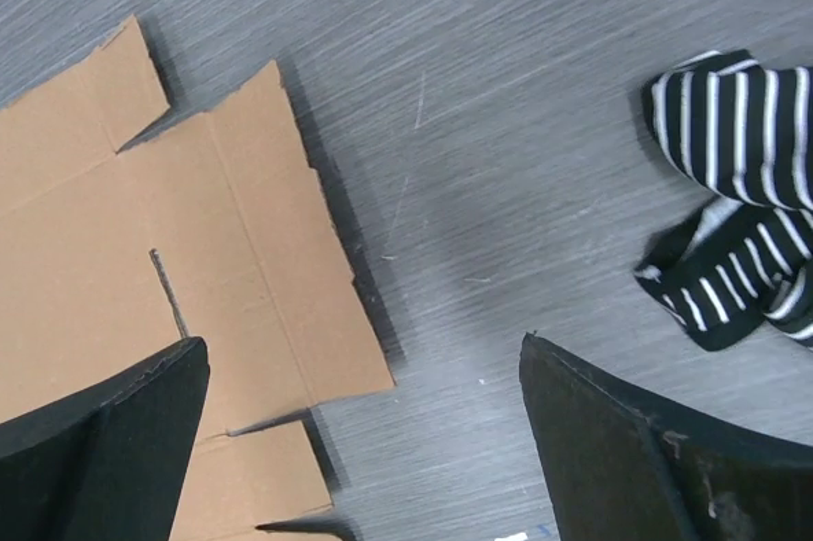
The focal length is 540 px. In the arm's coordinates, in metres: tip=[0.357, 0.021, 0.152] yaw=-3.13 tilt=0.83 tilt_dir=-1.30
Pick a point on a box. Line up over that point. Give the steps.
Box: pixel (88, 253)
Going straight down, the gripper lands at: (433, 294)
Offset right in the image ≈ -0.216 m
Offset up in the image ≈ 0.020 m
Image right, in the arm's axes = (cos(yaw), sin(yaw)) = (cos(-3.13), sin(-3.13)) = (-1.000, -0.012)
Image up, in the arm's axes = (-sin(yaw), cos(yaw)) = (0.012, -1.000)
Move = offset right * image right + offset up * image up = -0.216 * (-1.000, -0.012) + 0.020 * (0.012, -1.000) = (0.216, -0.017) m
Target = tip + move = (0.357, 0.021) + (0.216, -0.017) = (0.573, 0.004) m
Length of the move = sqrt(0.216^2 + (-0.017)^2) = 0.217 m
Lined up before moving (within 0.02 m)? 0.217 >= 0.02, so no
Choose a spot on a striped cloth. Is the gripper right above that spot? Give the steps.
Striped cloth: pixel (725, 117)
Going straight down, the gripper lands at: (433, 294)
Offset right in the image ≈ 0.121 m
Offset up in the image ≈ 0.078 m
Image right, in the arm's axes = (cos(yaw), sin(yaw)) = (cos(-3.13), sin(-3.13)) = (-1.000, -0.012)
Image up, in the arm's axes = (-sin(yaw), cos(yaw)) = (0.012, -1.000)
Move = offset right * image right + offset up * image up = 0.121 * (-1.000, -0.012) + 0.078 * (0.012, -1.000) = (-0.120, -0.079) m
Target = tip + move = (0.357, 0.021) + (-0.120, -0.079) = (0.237, -0.058) m
Length of the move = sqrt((-0.120)^2 + (-0.079)^2) = 0.144 m
Lined up (within 0.02 m)? 0.144 >= 0.02, so no
